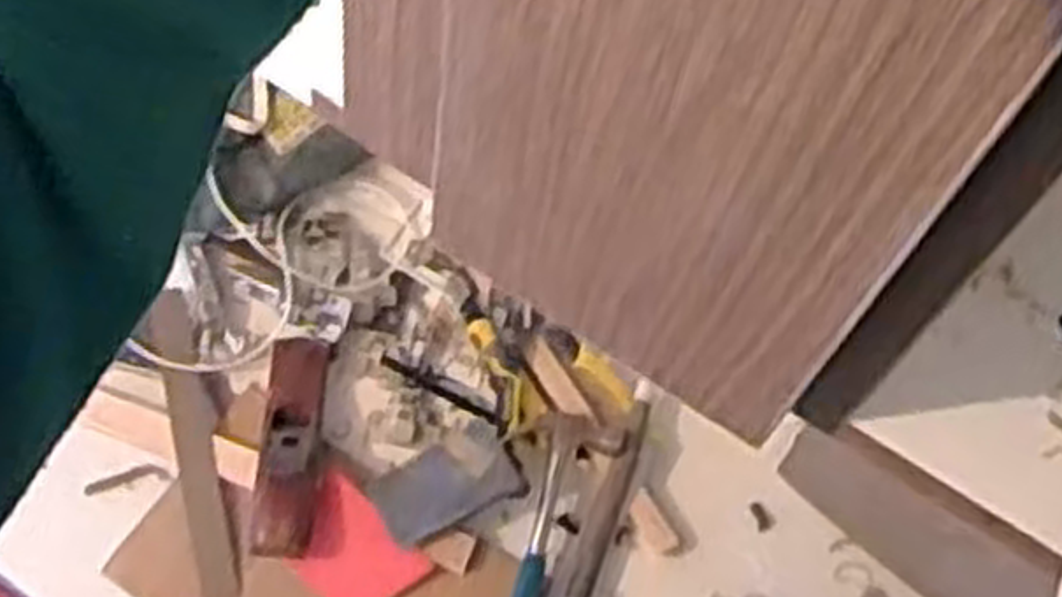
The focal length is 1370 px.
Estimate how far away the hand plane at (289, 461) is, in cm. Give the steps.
Edge pixels: (303, 339), (276, 558)
Real size ≈ 18.3 cm
Size in pixels = √((303 - 276)² + (558 - 339)²) = 221 px
Distance from the camera = focal length × real size / size in pixels = 1370 × 18.3 / 221 = 113.4 cm
